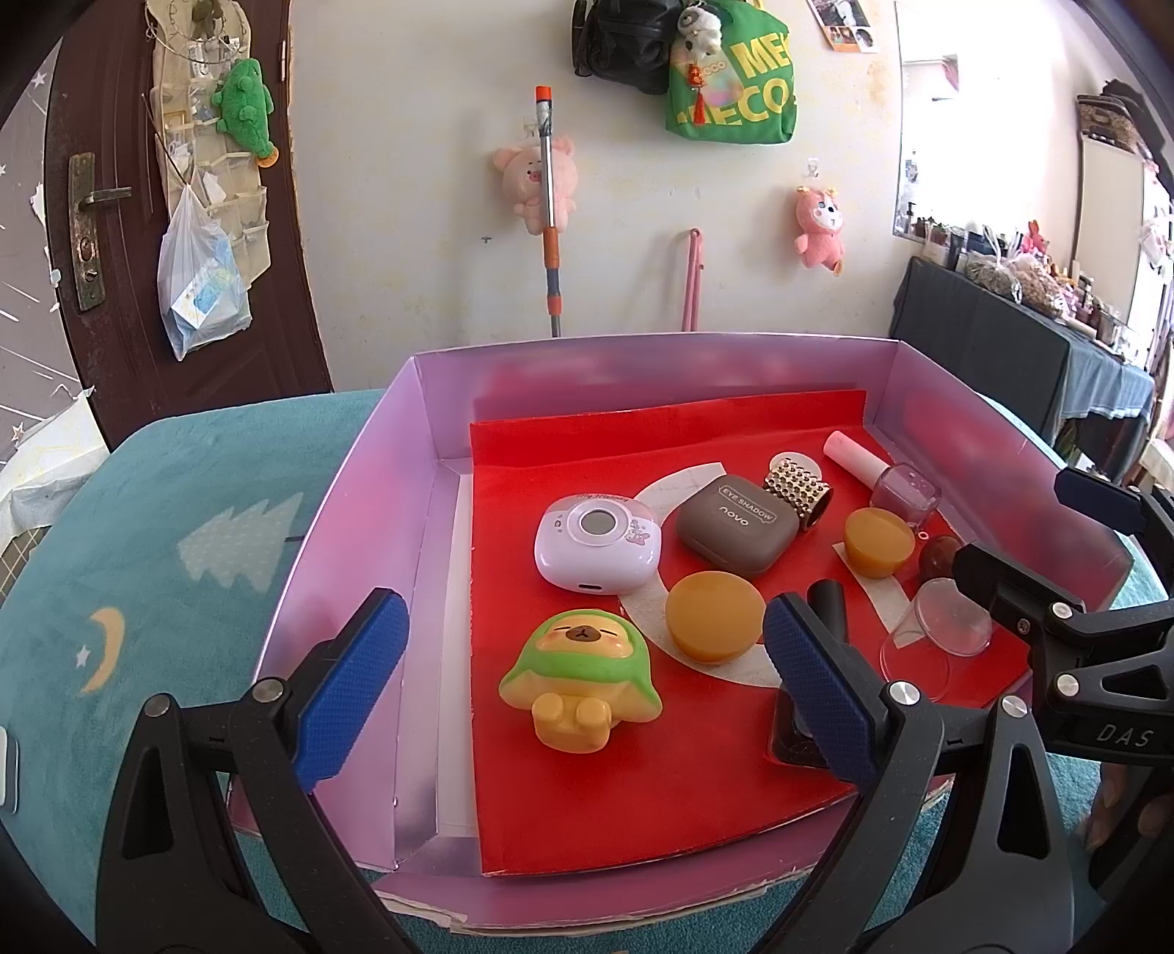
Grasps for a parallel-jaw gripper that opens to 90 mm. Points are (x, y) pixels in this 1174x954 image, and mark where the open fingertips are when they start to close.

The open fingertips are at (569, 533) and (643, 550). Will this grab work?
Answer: No

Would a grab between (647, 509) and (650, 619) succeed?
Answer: Yes

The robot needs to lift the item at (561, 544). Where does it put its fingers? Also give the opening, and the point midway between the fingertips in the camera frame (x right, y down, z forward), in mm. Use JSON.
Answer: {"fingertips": [[514, 545], [686, 564]], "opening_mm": 74, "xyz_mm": [6, 37, 188]}

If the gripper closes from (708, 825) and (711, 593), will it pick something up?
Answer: No

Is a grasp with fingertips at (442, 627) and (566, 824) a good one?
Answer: No

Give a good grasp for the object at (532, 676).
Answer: [[473, 698], [684, 686]]

